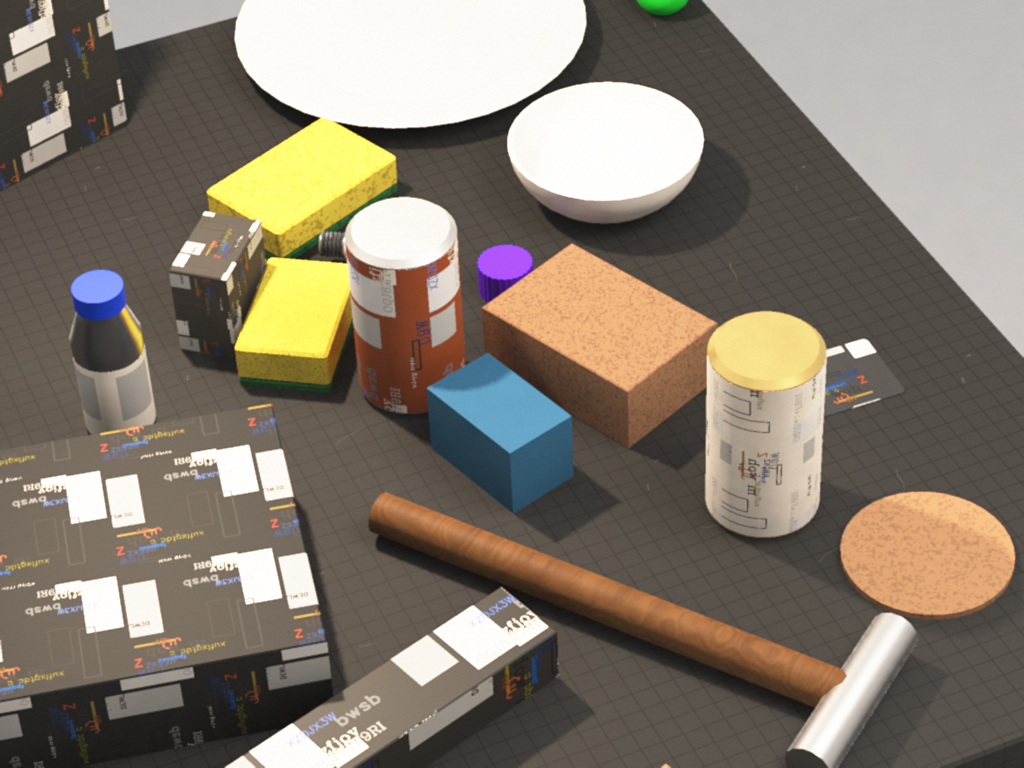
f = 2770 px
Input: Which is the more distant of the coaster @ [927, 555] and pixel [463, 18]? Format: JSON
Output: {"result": "pixel [463, 18]"}
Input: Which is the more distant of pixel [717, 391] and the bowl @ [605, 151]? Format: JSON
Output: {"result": "bowl @ [605, 151]"}
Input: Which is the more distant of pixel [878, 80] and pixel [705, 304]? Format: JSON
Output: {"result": "pixel [878, 80]"}
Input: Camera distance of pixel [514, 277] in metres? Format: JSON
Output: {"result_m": 1.74}
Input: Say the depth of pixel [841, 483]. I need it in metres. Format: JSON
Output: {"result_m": 1.63}
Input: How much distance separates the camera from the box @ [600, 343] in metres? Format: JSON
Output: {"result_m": 1.66}
